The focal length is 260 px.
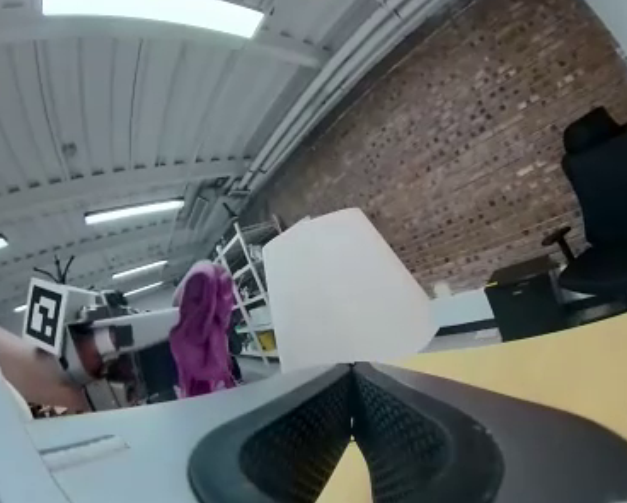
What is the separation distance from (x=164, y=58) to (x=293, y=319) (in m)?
2.256

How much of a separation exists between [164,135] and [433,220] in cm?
276.4

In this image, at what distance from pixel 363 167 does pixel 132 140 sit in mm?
2318

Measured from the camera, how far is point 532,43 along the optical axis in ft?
3.360

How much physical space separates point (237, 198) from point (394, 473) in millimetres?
4212

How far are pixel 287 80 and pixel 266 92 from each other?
245 mm

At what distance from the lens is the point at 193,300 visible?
211mm

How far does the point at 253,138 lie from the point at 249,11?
2.070 m

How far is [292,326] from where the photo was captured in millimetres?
282

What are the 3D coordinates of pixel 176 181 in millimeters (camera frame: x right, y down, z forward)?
(-1671, -817, 2931)

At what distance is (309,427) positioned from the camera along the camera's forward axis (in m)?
0.080

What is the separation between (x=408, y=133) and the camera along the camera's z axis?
76.24 inches

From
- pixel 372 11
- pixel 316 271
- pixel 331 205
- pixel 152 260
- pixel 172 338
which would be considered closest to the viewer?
pixel 172 338

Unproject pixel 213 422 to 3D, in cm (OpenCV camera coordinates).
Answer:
(-3.0, 5.0, 6.8)

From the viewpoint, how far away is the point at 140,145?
2.355m

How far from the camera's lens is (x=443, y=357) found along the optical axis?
55.8cm

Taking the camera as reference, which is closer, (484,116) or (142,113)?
(484,116)

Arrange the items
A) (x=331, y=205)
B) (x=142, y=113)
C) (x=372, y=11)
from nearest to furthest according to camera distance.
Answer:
1. (x=372, y=11)
2. (x=142, y=113)
3. (x=331, y=205)

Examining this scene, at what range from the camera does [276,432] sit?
0.070 meters

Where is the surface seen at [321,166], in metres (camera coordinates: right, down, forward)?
(0.073, -0.952, 2.794)

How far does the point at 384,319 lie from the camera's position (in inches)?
9.56

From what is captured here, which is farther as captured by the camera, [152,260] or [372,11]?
[152,260]

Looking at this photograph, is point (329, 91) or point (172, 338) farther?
point (329, 91)
